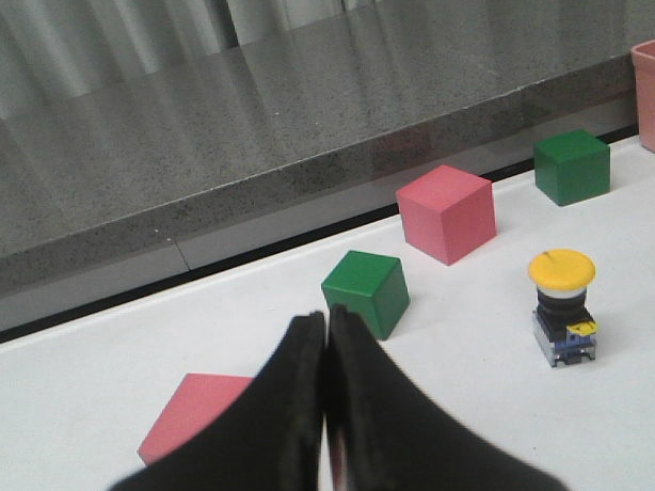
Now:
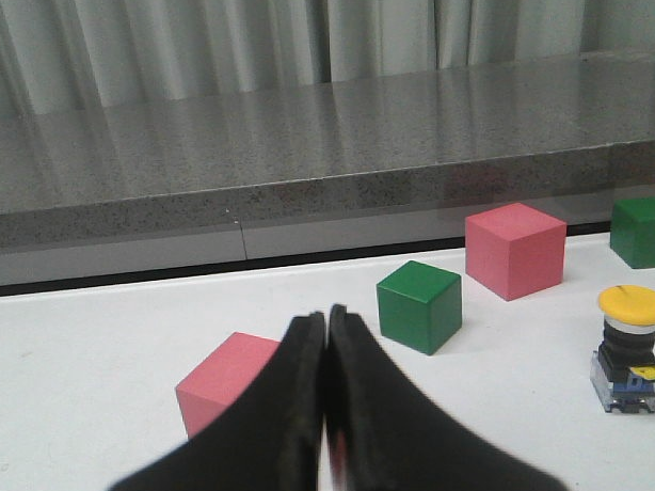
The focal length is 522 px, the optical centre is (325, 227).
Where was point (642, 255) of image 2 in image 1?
[566, 192]
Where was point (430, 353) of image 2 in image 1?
[384, 338]
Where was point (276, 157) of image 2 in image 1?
[196, 158]
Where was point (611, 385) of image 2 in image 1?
[553, 345]
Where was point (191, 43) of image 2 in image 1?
[80, 32]
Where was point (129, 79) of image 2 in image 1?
[22, 84]
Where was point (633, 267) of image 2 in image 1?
[559, 204]
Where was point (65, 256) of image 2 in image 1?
out of view
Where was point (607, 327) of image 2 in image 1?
[540, 294]
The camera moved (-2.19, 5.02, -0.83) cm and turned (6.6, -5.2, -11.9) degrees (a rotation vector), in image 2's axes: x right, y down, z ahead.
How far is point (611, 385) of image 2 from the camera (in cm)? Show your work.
In image 1: (553, 345)
Lens distortion: small
With the camera's turn undone = (553, 345) rotated by (-6.6, 5.2, 11.9) degrees = (583, 471)
Disparity in y = 471 - 385 = 86 px
Pixels from centre = 471 - 227 = 244 px
Depth = (focal length × move down - pixels from centre × move ahead) / disparity = (522 × 5.02 - 244 × (-0.83)) / 86 = (2620.44 - (-202.52)) / 86 = 2822.96 / 86 = 32.8 cm
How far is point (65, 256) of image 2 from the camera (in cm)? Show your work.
In image 1: out of view, so can't triangulate
Depth by eye ≈ 56.0 cm
